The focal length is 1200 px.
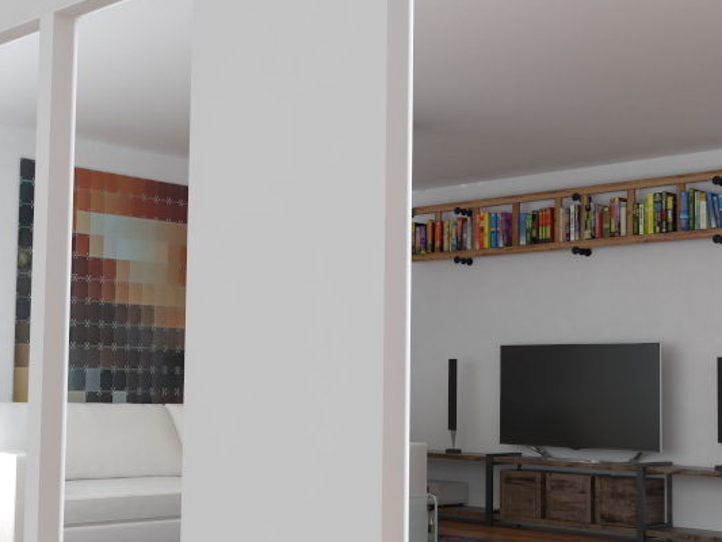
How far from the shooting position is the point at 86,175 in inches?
300

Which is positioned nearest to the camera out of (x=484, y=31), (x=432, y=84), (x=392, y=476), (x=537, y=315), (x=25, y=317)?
(x=392, y=476)

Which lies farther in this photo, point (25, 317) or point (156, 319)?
point (156, 319)

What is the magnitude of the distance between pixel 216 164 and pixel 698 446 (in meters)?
5.17

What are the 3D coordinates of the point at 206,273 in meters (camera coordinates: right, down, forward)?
(-0.46, 0.01, 3.57)

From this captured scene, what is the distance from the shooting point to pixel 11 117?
7.00 meters

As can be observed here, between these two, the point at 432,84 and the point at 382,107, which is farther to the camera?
the point at 432,84

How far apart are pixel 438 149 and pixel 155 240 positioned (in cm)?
198

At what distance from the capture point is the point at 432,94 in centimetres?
646

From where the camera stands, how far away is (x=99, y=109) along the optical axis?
680cm

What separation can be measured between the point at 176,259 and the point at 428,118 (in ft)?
7.04

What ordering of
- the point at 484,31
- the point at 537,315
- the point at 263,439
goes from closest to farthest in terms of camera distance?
the point at 263,439 → the point at 484,31 → the point at 537,315

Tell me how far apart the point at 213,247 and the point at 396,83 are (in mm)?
775

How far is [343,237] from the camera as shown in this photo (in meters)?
3.21

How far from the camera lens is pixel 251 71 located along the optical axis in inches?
138

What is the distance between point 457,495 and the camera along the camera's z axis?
8.87m

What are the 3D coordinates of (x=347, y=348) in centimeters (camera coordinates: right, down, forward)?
(-4, 21, 317)

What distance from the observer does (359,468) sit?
3104 millimetres

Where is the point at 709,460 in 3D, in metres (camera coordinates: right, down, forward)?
(2.19, 1.20, 7.77)

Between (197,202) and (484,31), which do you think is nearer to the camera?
(197,202)

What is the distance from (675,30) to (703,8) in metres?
0.30

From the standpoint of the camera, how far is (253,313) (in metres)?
3.42

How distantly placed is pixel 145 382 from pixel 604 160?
3.43 meters
